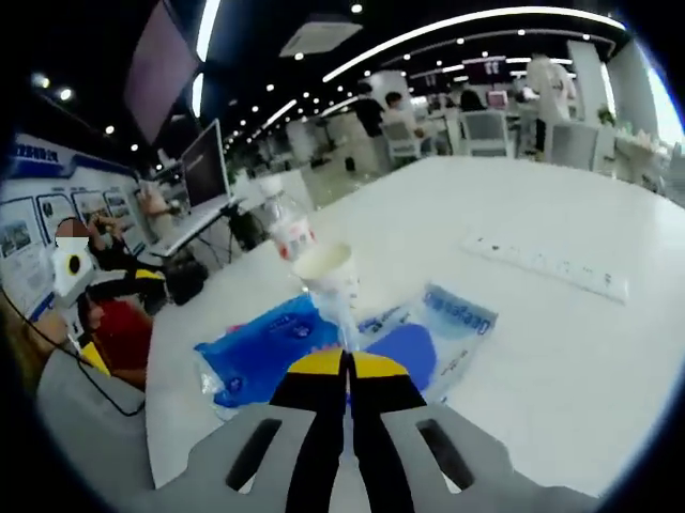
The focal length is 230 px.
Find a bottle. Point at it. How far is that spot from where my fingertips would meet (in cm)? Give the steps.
Where the fingertips would meet: pixel (365, 344), depth ≈ 12.8 cm
Bottle: pixel (291, 234), depth ≈ 29.3 cm
Ahead = object depth − fingertip depth = 29.3 − 12.8 = 16.5 cm
Right of the fingertips ≈ -8.4 cm
Down from the fingertips ≈ -7.9 cm
Straight-line distance = √(ahead² + right² + down²) = √(16.5² + (-8.4)² + (-7.9)²) = 20.1 cm
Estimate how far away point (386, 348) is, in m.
0.204
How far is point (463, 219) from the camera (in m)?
0.378
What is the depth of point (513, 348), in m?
0.158
